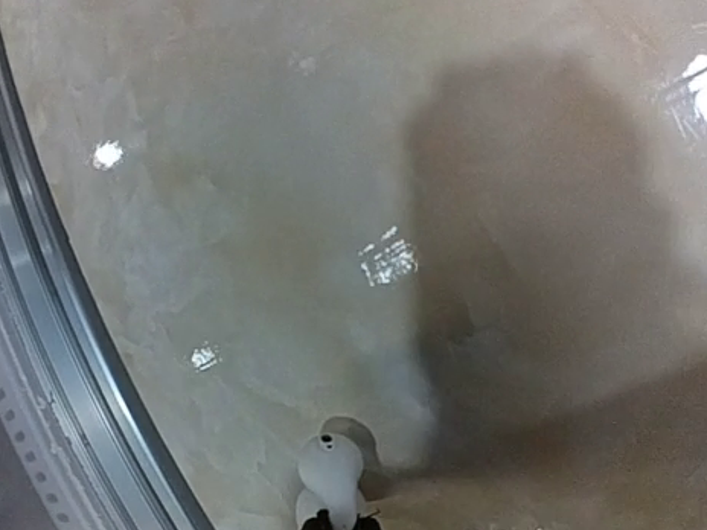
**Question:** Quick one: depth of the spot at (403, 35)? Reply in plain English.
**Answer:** The range from the camera to the spot at (403, 35) is 3.3 inches.

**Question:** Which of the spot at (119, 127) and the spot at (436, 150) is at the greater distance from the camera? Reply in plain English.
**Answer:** For the spot at (119, 127) versus the spot at (436, 150), the deeper object is the spot at (119, 127).

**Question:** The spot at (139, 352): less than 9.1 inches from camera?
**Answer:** yes

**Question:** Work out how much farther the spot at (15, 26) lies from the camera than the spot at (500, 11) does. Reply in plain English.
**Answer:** The camera's distance to the spot at (15, 26) is greater than its distance to the spot at (500, 11) by 2.7 inches.

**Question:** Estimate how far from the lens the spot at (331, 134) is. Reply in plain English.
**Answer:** The camera depth at the spot at (331, 134) is 3.7 inches.

